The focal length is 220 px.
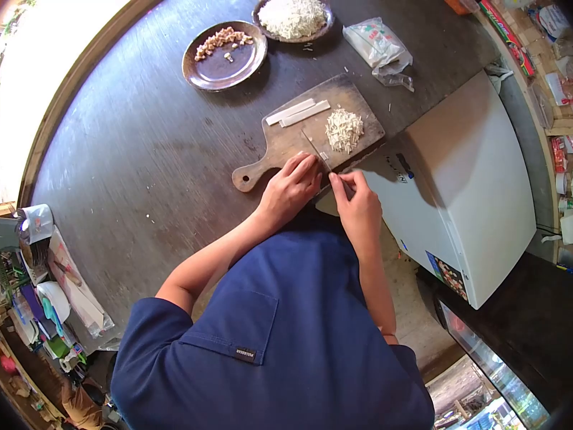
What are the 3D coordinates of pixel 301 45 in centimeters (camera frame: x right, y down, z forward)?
(3.5, -37.5, 38.3)

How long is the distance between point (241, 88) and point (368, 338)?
1.655 feet

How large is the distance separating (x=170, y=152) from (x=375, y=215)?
45.0 centimetres

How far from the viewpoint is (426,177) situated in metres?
0.557

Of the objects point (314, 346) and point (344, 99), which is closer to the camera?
point (314, 346)

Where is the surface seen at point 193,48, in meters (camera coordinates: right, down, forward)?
(-0.218, -0.384, 0.368)

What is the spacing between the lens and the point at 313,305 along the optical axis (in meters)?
0.269

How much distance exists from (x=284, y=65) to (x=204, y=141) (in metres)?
0.243

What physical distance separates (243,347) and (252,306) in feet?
0.203

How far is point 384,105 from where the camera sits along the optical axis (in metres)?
0.409

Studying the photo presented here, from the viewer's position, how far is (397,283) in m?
1.490

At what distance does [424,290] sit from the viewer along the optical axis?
4.427ft

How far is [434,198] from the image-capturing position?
1.896 ft

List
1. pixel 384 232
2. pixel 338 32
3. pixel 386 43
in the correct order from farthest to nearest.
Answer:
pixel 384 232, pixel 338 32, pixel 386 43

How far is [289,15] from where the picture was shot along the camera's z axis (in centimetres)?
33.3

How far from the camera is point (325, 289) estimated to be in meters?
0.299

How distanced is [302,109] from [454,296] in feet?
3.911

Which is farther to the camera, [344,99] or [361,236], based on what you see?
[344,99]

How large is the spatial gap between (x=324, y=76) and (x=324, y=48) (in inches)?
3.03

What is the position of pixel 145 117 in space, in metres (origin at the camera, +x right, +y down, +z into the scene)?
(-0.347, -0.236, 0.421)

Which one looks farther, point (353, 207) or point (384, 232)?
point (384, 232)

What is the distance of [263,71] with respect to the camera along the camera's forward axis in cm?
40.0

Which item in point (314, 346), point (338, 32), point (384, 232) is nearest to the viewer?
point (314, 346)
